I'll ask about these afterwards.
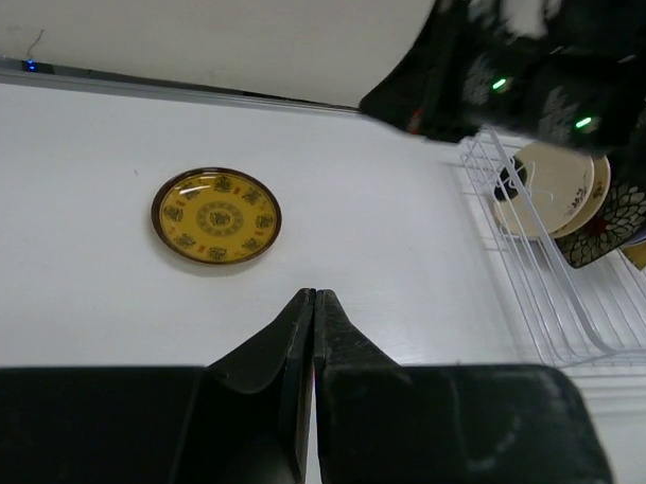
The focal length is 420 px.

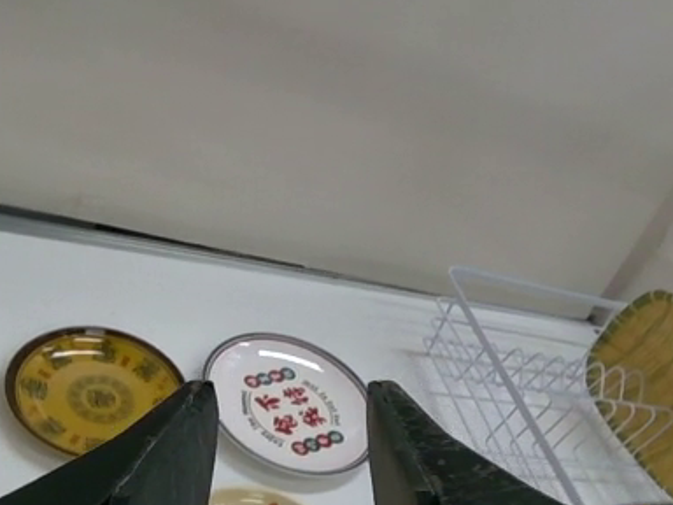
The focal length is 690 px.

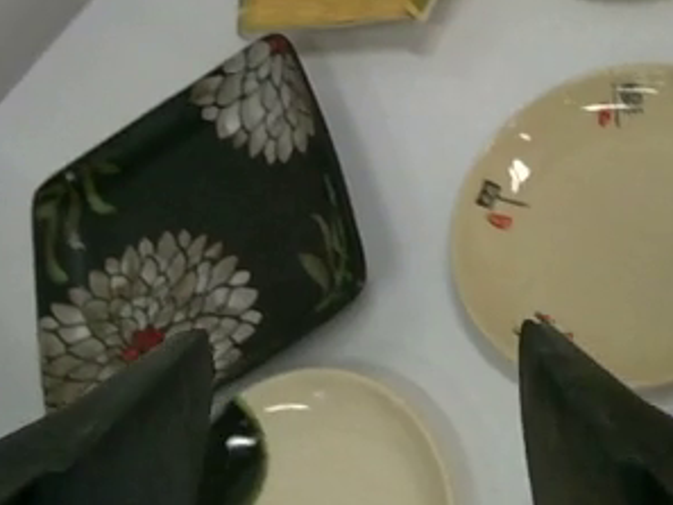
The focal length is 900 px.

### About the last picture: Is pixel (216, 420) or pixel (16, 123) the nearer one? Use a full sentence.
In the depth comparison of pixel (216, 420) and pixel (16, 123), the closer one is pixel (216, 420).

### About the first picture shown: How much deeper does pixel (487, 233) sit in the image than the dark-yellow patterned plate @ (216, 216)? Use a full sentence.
The front-to-back separation from the dark-yellow patterned plate @ (216, 216) back to pixel (487, 233) is 4.8 inches.

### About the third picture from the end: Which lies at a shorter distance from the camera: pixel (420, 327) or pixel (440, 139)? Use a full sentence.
When pixel (420, 327) and pixel (440, 139) are compared by distance to the camera, the closer is pixel (440, 139).

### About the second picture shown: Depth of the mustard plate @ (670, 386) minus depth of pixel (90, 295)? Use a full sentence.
The distance from the camera to the mustard plate @ (670, 386) minus the distance to pixel (90, 295) comes out to 4.0 inches.

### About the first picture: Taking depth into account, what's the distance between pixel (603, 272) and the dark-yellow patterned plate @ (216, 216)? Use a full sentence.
The straight-line distance between pixel (603, 272) and the dark-yellow patterned plate @ (216, 216) is 22.7 inches.

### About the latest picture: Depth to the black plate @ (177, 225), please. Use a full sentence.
The black plate @ (177, 225) lies at roughly 19.6 inches from the camera.

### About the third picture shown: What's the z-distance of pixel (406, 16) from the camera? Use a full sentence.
In camera coordinates, pixel (406, 16) has a depth of 18.1 inches.

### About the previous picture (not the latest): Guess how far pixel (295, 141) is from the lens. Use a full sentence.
The camera is separated from pixel (295, 141) by 30.9 inches.

